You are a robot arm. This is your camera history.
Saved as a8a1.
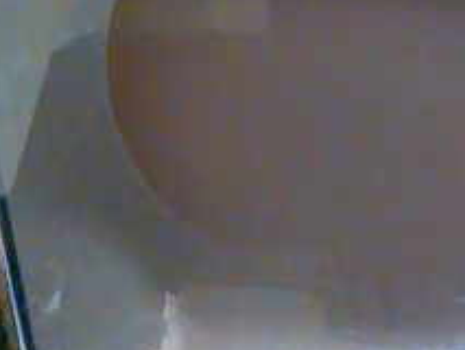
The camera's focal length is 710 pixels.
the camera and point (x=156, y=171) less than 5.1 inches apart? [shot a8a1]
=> yep
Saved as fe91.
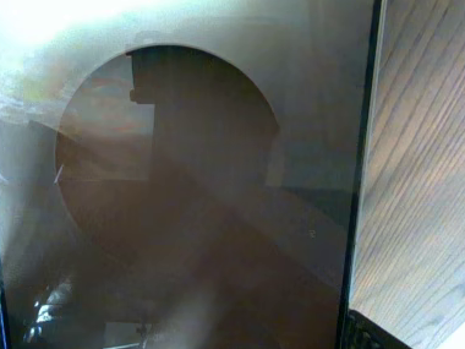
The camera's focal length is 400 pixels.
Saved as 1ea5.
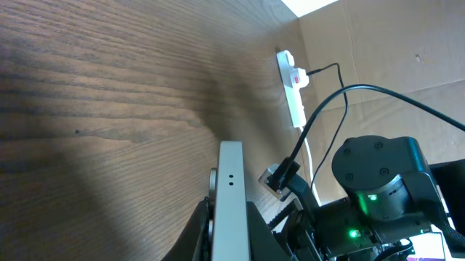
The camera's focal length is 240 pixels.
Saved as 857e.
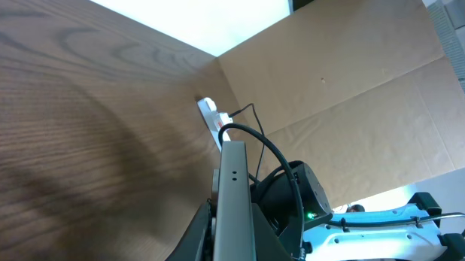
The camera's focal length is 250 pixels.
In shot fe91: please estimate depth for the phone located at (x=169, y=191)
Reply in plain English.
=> The distance from the camera to the phone located at (x=169, y=191) is 3.1 inches.
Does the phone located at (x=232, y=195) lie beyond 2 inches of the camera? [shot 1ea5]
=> yep
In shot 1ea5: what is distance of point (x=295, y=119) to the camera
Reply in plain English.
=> Point (x=295, y=119) appears at a camera distance of 25.3 inches.
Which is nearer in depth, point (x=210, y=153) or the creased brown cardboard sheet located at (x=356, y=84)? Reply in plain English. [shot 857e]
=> Of the creased brown cardboard sheet located at (x=356, y=84) and point (x=210, y=153), the one nearer the lens is point (x=210, y=153).
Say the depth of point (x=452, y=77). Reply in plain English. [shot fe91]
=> From the lens, point (x=452, y=77) is about 9.5 inches away.
